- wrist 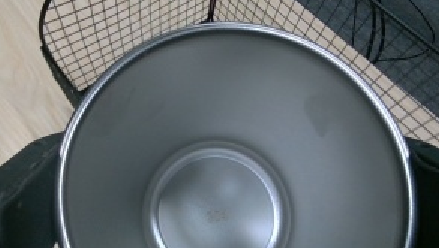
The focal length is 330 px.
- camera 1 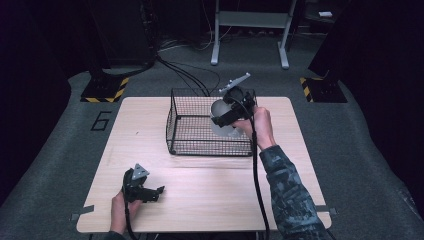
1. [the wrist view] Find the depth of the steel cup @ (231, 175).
4.2 inches
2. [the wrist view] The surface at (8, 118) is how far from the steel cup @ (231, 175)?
12.8 inches
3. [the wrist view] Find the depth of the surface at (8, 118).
13.2 inches
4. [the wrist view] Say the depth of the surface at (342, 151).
3.7 inches
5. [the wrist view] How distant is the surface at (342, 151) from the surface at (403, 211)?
0.8 inches
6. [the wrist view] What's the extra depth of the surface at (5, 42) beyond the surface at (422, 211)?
11.5 inches
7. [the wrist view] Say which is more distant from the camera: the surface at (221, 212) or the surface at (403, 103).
the surface at (403, 103)
